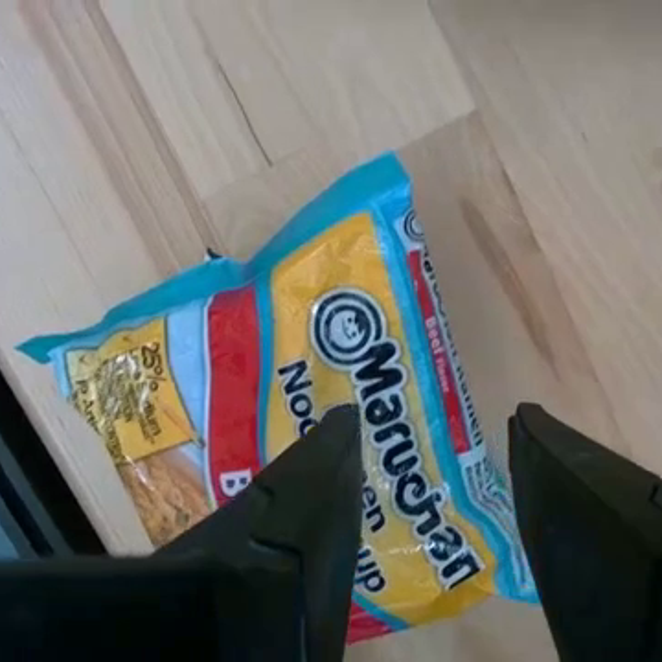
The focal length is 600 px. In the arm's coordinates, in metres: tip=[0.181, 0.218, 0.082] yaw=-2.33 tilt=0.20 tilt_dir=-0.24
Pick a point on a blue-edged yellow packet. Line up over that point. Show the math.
Blue-edged yellow packet: at (295, 331)
Going straight down, the gripper lands at: (451, 350)
Offset right in the image ≈ -0.044 m
Offset up in the image ≈ 0.007 m
Image right, in the arm's axes = (cos(yaw), sin(yaw)) = (cos(-2.33), sin(-2.33)) = (-0.688, -0.725)
Image up, in the arm's axes = (-sin(yaw), cos(yaw)) = (0.725, -0.688)
Move = offset right × image right + offset up × image up = -0.044 × (-0.688, -0.725) + 0.007 × (0.725, -0.688) = (0.035, 0.027) m
Target = tip + move = (0.181, 0.218) + (0.035, 0.027) = (0.216, 0.245) m
Length of the move = √(0.035² + 0.027²) = 0.044 m
Already lined up (within 0.02 m)? 0.044 ≥ 0.02, so no
